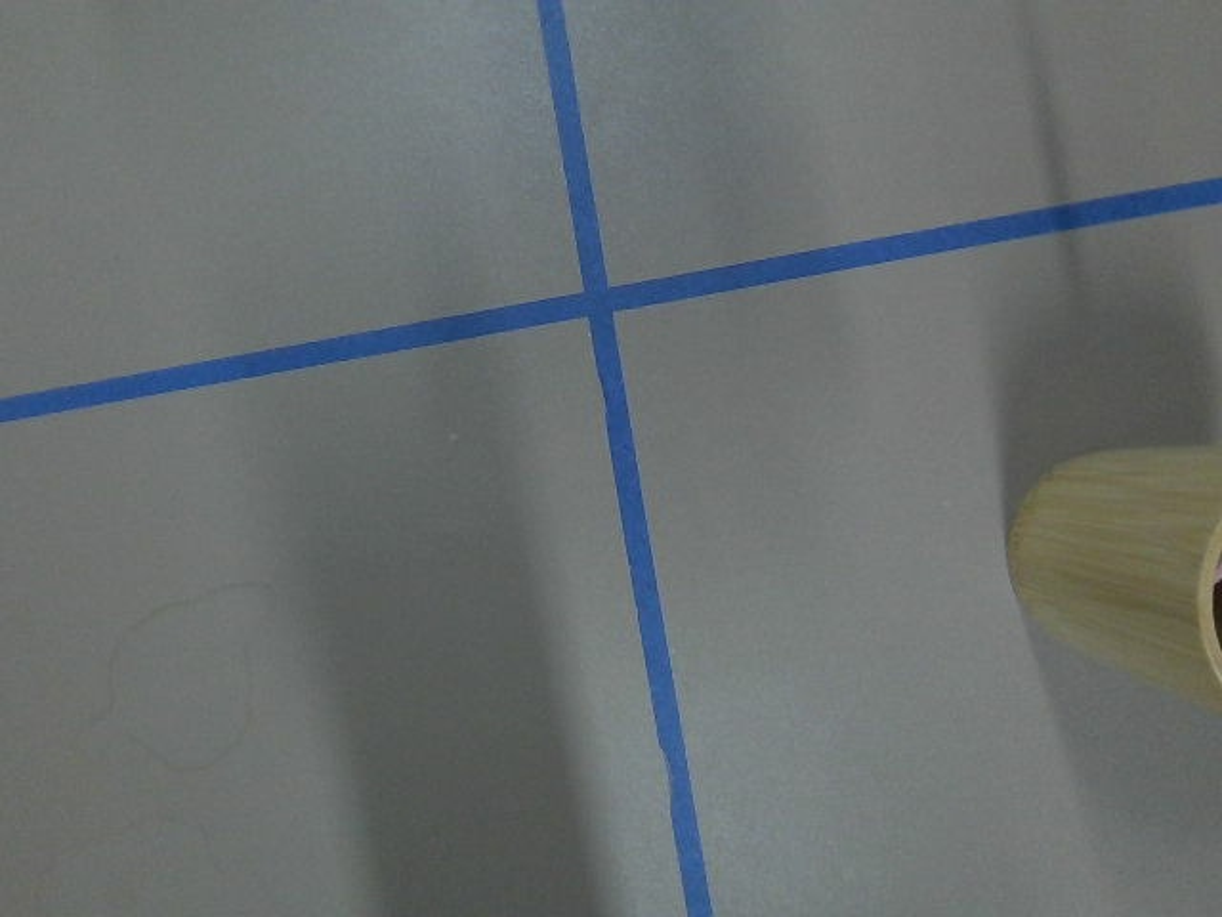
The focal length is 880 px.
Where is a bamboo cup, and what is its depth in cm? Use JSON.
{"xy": [1117, 533], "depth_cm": 26.4}
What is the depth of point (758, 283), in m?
0.35
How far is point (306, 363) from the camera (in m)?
0.36
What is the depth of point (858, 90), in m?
0.35
